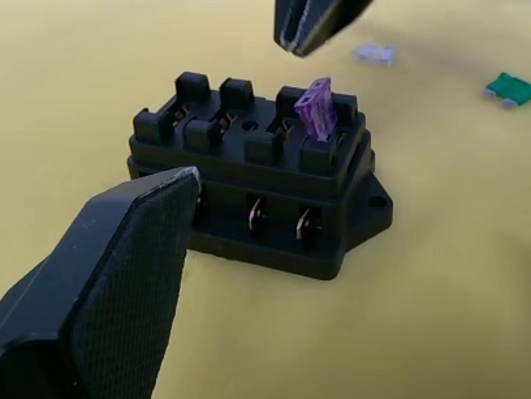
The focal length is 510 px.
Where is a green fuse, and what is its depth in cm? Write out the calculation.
Location: (514, 89)
Edges: (489, 83), (530, 100)
Apparent size = √((530 - 489)² + (100 - 83)²) = 44 px
Physical size ≈ 1.8 cm
Depth = focal length × physical size / apparent size = 510 × 1.8 / 44 = 20.9 cm
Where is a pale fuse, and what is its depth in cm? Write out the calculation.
Location: (375, 54)
Edges: (354, 51), (394, 56)
Apparent size = √((394 - 354)² + (56 - 51)²) = 40 px
Physical size ≈ 1.9 cm
Depth = focal length × physical size / apparent size = 510 × 1.9 / 40 = 24.2 cm
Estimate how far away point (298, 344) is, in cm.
11.9
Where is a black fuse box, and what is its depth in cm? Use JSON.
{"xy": [253, 176], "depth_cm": 13.7}
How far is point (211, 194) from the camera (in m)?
0.144
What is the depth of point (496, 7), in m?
0.302
